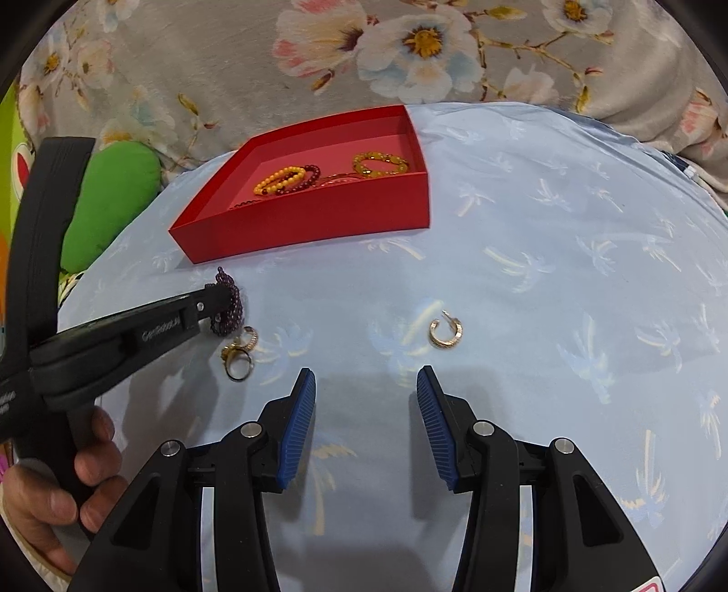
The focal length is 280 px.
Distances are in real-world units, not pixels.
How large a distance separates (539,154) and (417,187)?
239 millimetres

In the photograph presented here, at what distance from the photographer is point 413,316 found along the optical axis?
0.523 ft

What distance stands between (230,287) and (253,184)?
9.01 inches

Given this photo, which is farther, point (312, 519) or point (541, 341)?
point (541, 341)

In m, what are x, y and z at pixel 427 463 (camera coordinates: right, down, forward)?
(0.027, 0.069, 0.109)

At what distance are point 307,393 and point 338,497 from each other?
0.170ft

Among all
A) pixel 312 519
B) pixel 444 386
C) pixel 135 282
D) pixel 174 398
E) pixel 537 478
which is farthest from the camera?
pixel 135 282

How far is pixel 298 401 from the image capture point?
9.5 cm

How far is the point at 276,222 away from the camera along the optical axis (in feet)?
0.688

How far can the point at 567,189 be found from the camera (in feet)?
0.729

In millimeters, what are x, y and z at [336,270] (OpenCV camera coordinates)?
(-20, -25, 196)

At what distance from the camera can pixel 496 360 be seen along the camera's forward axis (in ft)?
0.433

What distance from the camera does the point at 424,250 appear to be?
19.4cm

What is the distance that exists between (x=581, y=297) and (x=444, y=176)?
0.596 feet

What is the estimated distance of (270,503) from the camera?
0.106 m

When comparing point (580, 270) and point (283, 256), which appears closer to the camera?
point (580, 270)

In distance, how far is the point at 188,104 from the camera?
1.258 feet
